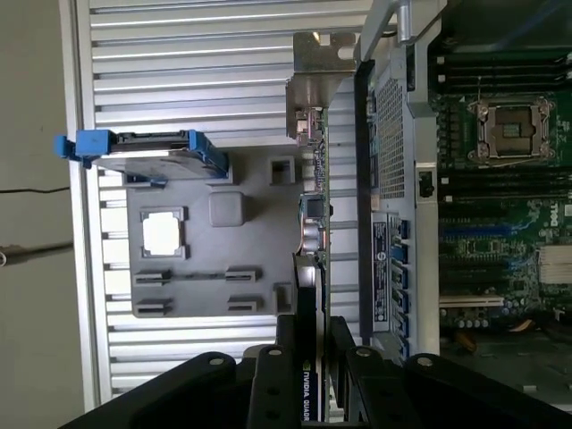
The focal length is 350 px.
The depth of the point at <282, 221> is 43.1 centimeters.
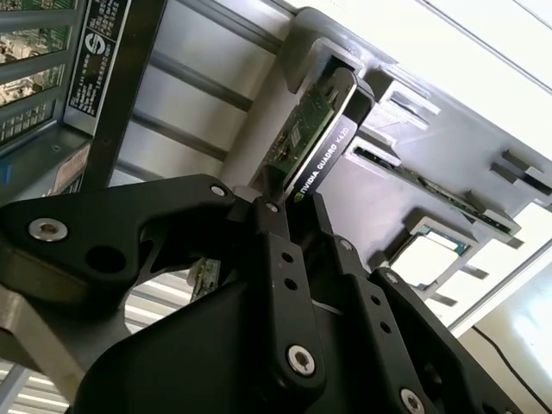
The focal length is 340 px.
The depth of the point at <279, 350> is 6.1 centimeters.
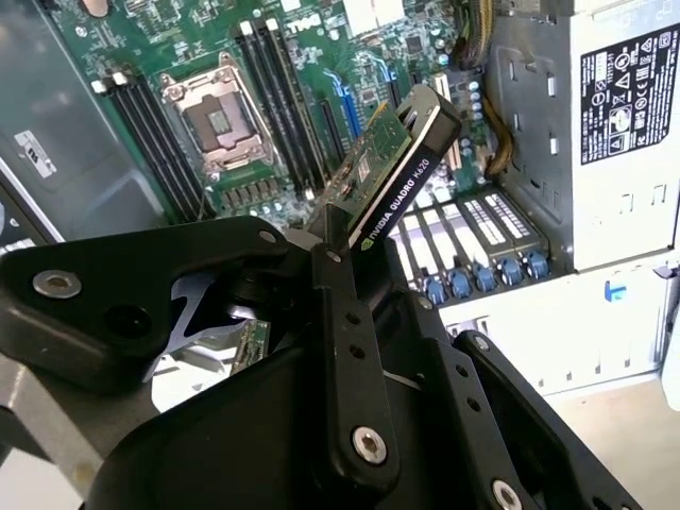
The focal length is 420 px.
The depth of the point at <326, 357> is 8.0 centimeters.
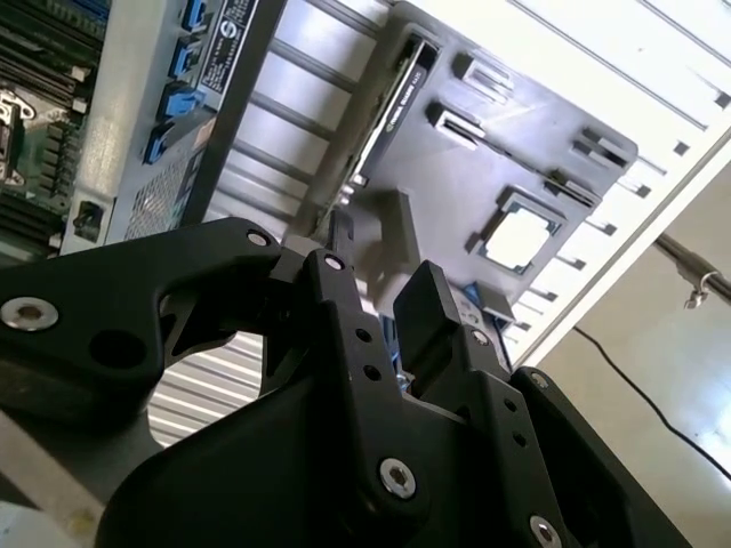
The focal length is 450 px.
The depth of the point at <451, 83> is 32.2 centimeters.
